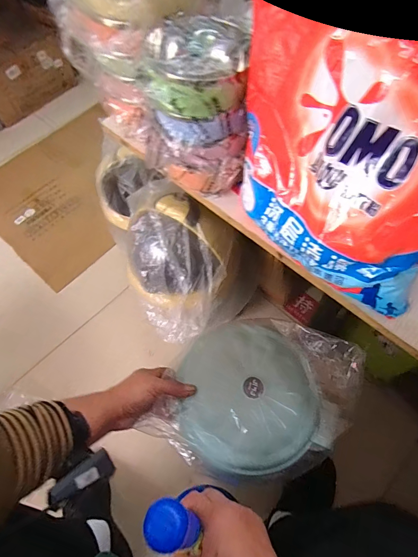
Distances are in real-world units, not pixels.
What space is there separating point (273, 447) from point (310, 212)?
1.059 feet

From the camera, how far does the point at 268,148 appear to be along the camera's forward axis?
0.353 meters

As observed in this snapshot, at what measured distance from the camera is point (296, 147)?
1.099ft

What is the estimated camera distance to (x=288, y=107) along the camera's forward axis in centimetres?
32.8

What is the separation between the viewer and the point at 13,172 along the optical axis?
3.943 ft

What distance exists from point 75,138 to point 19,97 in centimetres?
36.9

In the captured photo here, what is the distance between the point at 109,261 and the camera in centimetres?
98.7

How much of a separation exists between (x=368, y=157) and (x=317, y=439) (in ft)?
1.252

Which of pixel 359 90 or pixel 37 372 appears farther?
pixel 37 372

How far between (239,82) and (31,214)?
990 millimetres

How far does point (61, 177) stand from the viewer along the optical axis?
1171 mm

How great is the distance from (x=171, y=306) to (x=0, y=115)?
1225 mm

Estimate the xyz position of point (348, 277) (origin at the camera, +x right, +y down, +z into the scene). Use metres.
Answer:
(0.151, -0.001, 0.358)

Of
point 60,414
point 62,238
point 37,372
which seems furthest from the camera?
point 62,238

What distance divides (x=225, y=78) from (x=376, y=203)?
7.61 inches

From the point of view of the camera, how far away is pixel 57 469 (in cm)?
35.6

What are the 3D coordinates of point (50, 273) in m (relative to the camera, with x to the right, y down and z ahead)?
(-0.475, -0.015, 0.994)

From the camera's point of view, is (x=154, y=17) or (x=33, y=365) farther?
(x=33, y=365)

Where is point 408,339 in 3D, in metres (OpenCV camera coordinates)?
(0.225, 0.069, 0.375)

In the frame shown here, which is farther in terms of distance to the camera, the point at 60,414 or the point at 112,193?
the point at 112,193

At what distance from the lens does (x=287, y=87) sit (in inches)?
12.55

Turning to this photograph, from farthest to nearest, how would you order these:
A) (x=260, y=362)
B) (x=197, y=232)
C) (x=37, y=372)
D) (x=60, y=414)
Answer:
(x=37, y=372), (x=197, y=232), (x=260, y=362), (x=60, y=414)

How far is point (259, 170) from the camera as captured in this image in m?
0.367
